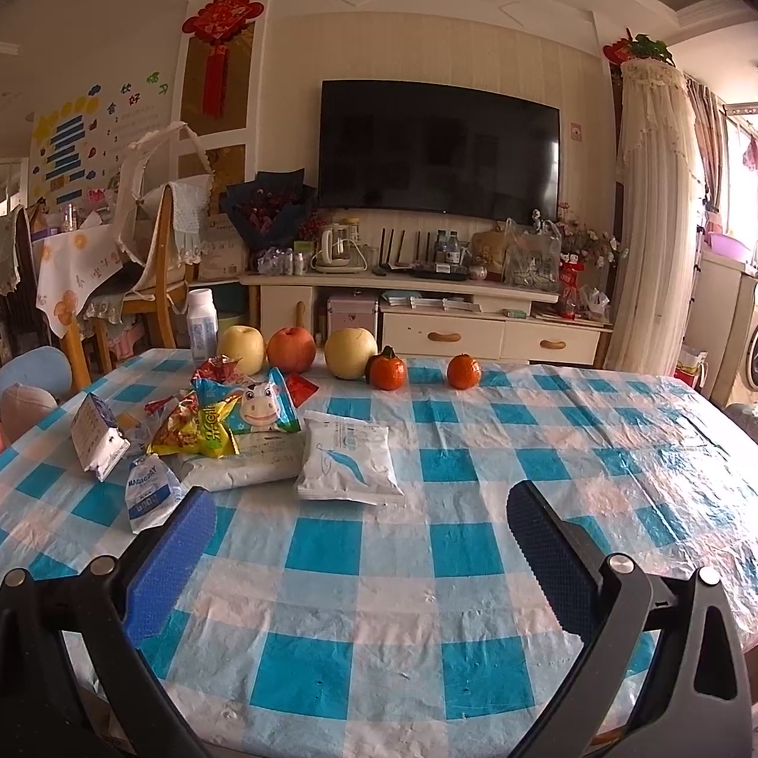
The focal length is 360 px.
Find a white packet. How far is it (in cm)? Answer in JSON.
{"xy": [347, 460], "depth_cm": 32.5}
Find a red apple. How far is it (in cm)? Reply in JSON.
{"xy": [291, 348], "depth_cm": 54.3}
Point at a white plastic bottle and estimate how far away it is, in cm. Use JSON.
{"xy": [203, 316], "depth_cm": 51.8}
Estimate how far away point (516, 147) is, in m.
1.407
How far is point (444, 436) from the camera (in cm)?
41.5
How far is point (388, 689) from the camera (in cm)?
15.8
